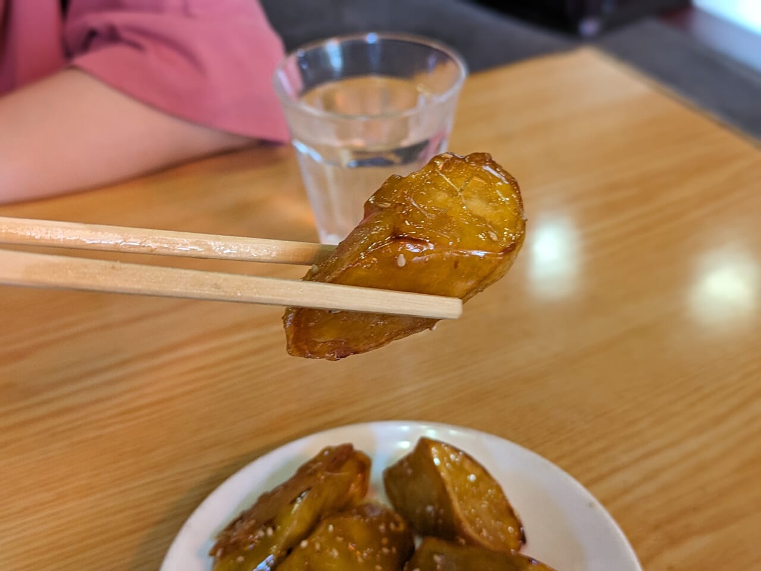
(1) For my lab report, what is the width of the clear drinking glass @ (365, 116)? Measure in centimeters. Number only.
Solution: 7.4
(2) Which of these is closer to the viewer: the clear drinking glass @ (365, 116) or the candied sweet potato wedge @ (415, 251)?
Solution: candied sweet potato wedge
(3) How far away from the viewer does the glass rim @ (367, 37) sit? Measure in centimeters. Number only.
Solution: 39.6
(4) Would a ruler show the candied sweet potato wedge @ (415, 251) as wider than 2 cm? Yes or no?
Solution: Yes.
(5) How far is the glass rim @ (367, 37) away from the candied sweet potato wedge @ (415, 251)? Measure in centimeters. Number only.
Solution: 17.4
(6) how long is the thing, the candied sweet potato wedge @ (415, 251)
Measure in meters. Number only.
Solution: 0.070
